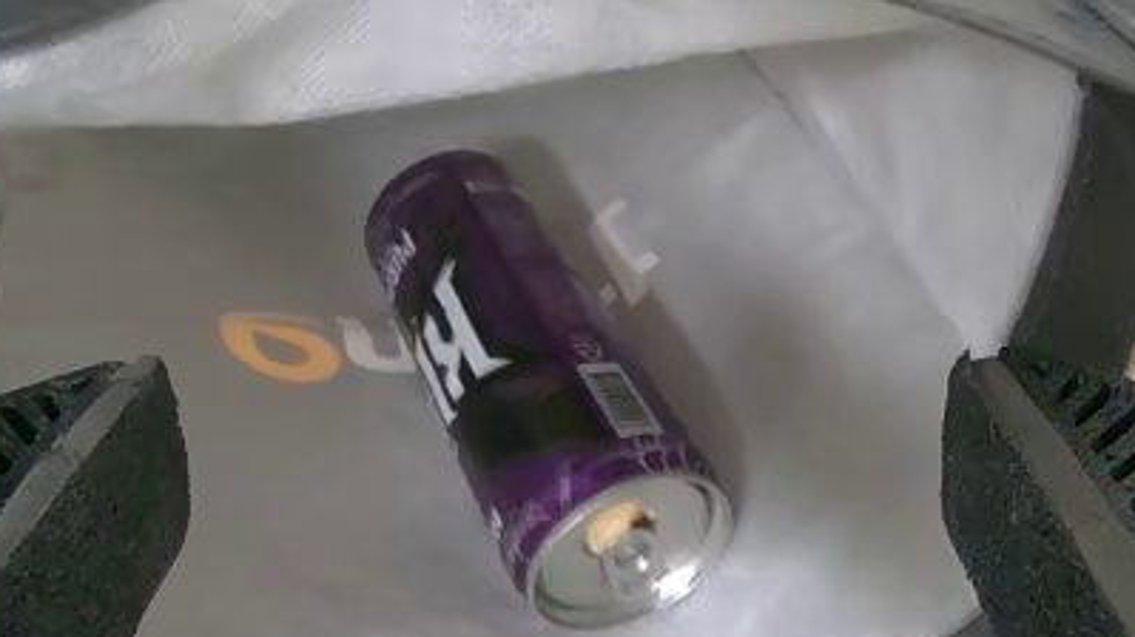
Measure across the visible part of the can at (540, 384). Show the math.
Physical span: about 5.1 cm
Edges: (446, 432), (619, 345)
Span in pixels = sqrt((619 - 446)^2 + (432 - 345)^2) = 194 px
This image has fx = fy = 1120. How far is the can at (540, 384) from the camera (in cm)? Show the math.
Depth = focal length * physical span / span in pixels = 1120 * 5.1 / 194 = 29.4 cm
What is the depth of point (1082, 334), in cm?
16.8
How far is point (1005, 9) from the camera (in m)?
0.140
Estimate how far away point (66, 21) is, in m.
0.134
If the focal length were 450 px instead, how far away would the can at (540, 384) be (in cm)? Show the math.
Depth = focal length * physical span / span in pixels = 450 * 5.1 / 194 = 11.8 cm
